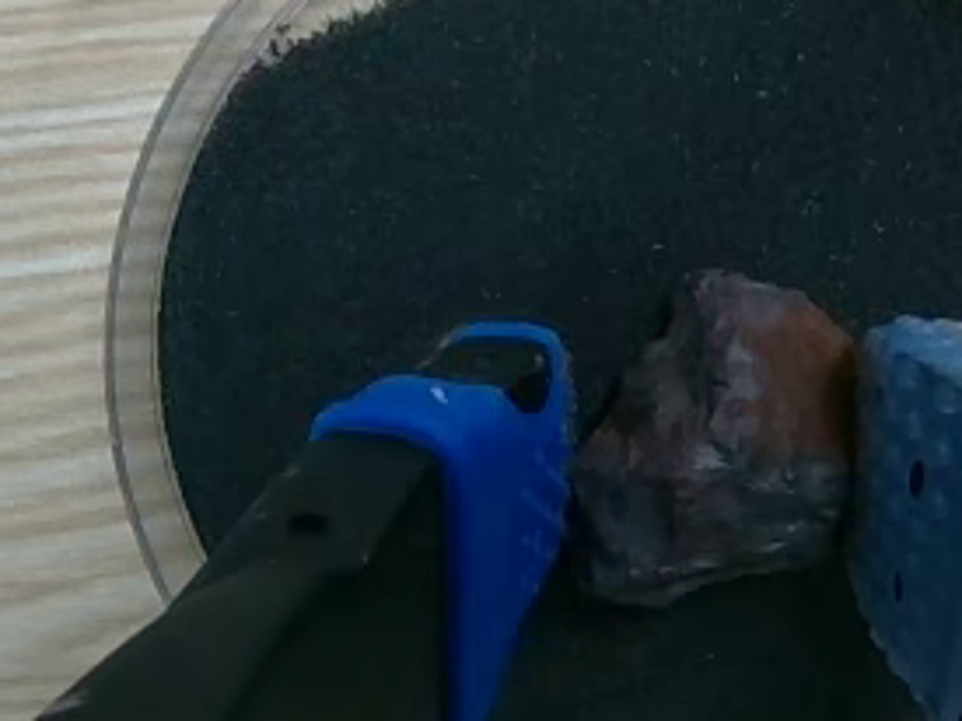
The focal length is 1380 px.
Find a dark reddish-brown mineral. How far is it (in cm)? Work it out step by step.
Location: (718, 460)
Opposite edges: (707, 581), (719, 270)
Size in the image = √((719 - 707)² + (581 - 270)²) = 311 px
Actual size ≈ 3.0 cm
Depth = focal length × actual size / size in the image = 1380 × 3.0 / 311 = 13.3 cm
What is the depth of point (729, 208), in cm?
12.3
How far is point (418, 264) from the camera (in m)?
0.122
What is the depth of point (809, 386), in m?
0.137
